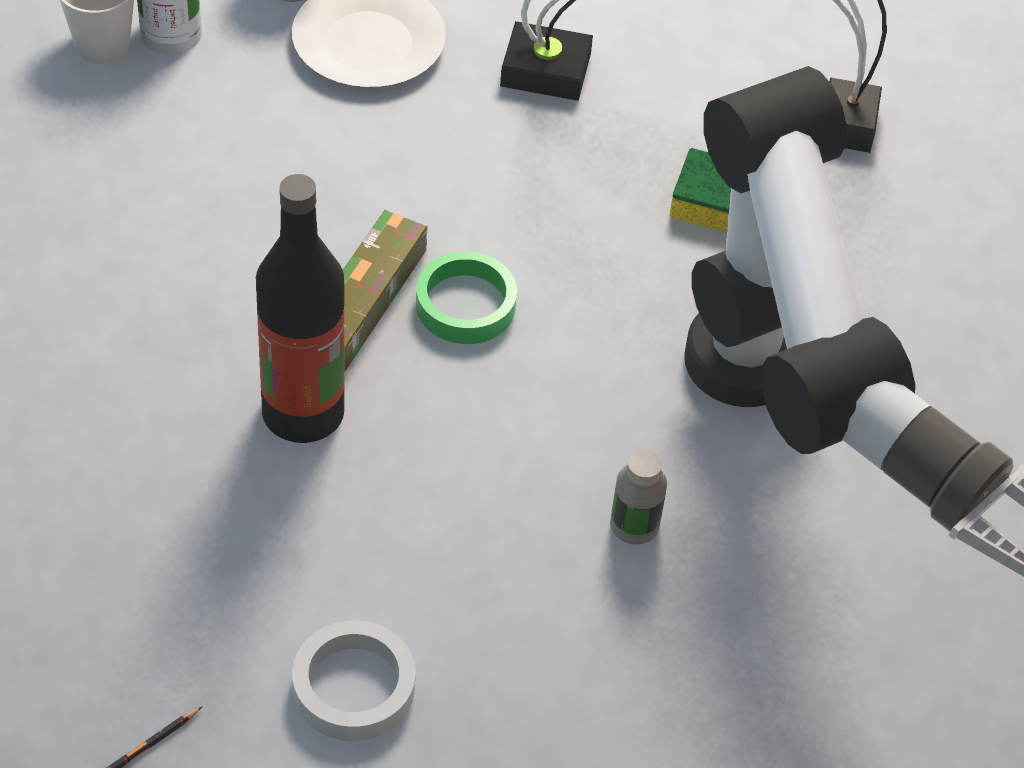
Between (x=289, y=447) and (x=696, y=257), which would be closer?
(x=289, y=447)

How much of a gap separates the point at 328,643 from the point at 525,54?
0.732 metres

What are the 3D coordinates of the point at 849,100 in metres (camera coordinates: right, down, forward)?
(0.346, -0.290, 2.378)

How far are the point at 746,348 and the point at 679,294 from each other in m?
0.139

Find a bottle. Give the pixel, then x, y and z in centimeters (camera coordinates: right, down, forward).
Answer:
(300, 323), at (-18.1, -5.2, 198.6)

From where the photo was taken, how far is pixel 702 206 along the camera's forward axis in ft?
7.516

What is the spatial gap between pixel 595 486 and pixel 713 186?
367mm

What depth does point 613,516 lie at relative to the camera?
81.26 inches

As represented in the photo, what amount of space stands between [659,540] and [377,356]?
1.072 feet

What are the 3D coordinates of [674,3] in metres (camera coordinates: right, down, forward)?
(0.176, -0.412, 2.512)

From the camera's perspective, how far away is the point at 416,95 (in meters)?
2.403

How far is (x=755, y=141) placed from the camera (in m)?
1.933

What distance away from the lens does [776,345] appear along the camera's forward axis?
2.151 m

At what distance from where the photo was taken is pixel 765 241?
6.301ft

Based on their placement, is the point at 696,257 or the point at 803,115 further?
the point at 696,257

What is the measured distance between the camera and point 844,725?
6.459 feet

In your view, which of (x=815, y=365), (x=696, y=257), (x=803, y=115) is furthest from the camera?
(x=696, y=257)

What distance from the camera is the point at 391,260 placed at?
7.261 ft
